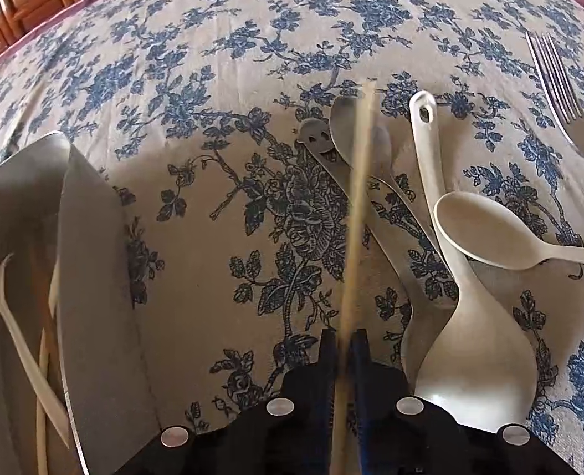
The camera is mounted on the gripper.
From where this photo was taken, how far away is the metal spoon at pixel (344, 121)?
6.6 inches.
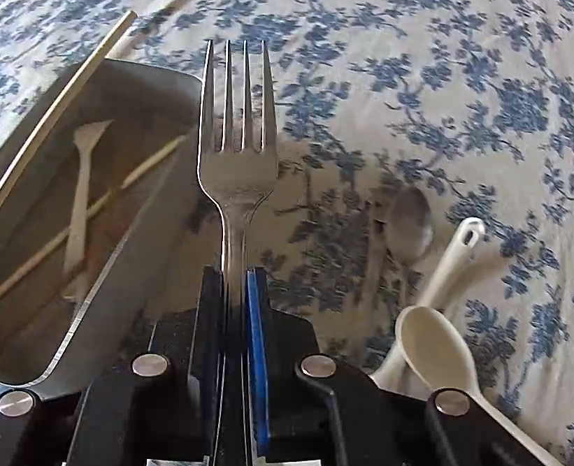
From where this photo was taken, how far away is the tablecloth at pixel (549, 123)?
11.5 inches.
